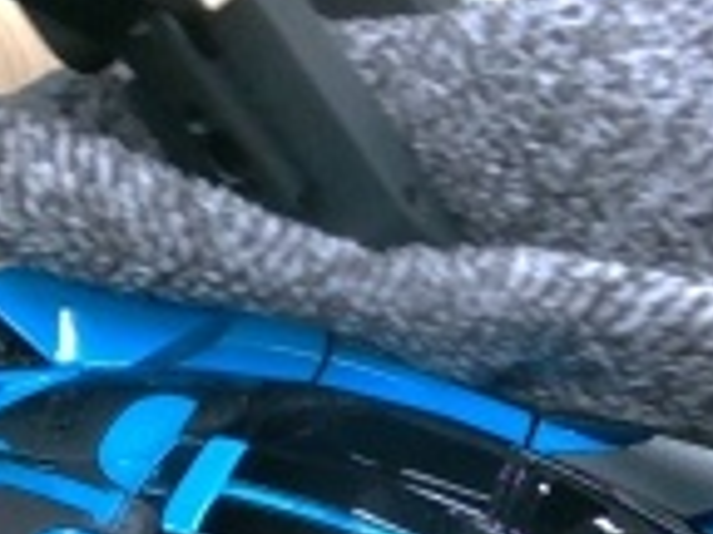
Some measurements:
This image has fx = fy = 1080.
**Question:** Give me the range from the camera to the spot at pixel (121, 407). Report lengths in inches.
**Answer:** About 4.2 inches.

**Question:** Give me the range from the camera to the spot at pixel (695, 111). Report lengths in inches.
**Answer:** The camera is 4.7 inches from the spot at pixel (695, 111).

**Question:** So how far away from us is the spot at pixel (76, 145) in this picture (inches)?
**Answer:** The spot at pixel (76, 145) sits about 4.5 inches away.

